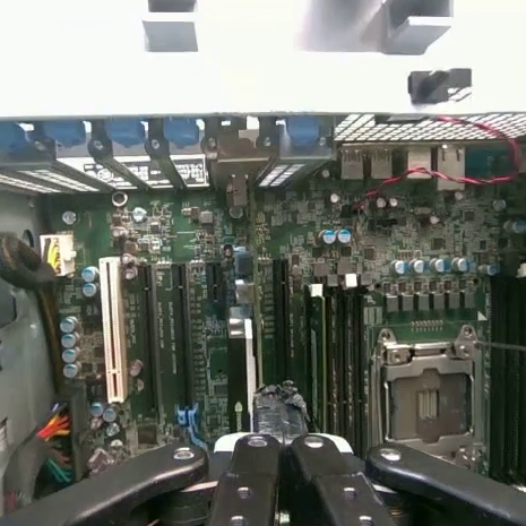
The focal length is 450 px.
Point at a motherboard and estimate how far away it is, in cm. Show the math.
Pixel: (200, 300)
Endpoints: (59, 310), (492, 311)
Size in pixels = sqrt((492 - 59)^2 + (311 - 310)^2) = 433 px
True size: about 27.6 cm
Distance = focal length * true size / size in pixels = 450 * 27.6 / 433 = 28.7 cm
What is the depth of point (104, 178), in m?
0.221
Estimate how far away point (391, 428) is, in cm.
28.9
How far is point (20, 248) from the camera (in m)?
0.216
